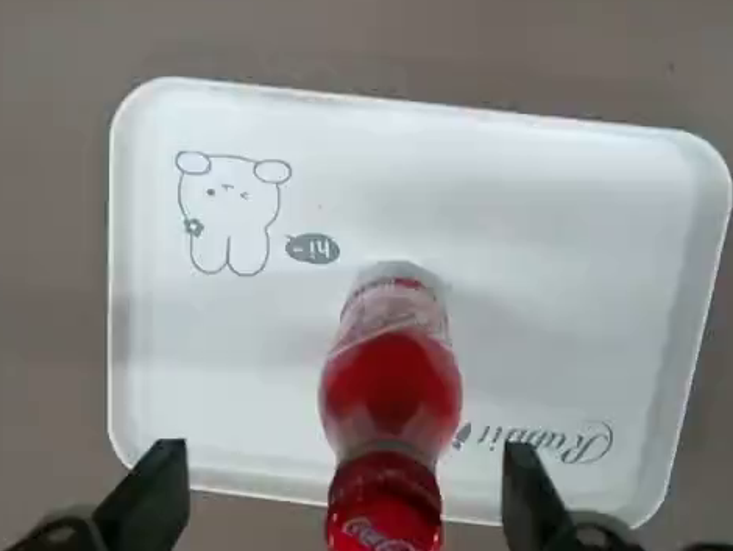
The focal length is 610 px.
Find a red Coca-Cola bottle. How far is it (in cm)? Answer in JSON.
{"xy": [389, 398], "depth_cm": 18.3}
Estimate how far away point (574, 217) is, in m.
0.305
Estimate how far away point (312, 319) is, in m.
0.323
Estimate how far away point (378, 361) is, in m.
0.197
